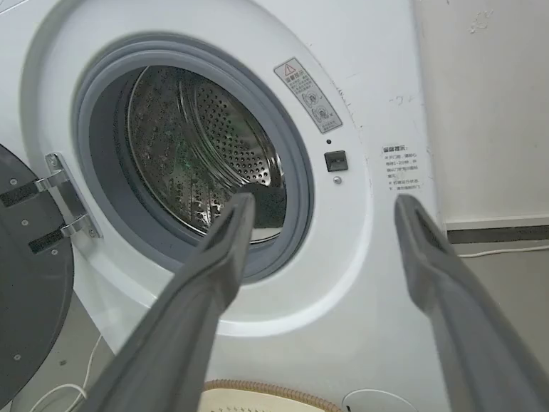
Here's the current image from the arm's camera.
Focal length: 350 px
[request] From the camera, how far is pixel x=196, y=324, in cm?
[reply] 7.4
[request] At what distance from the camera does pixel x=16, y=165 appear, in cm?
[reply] 50.1
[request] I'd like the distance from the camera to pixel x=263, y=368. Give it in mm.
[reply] 560
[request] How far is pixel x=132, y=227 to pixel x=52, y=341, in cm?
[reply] 20.5
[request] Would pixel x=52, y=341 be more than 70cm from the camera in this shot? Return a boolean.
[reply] False
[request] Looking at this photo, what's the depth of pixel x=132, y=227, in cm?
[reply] 55.4
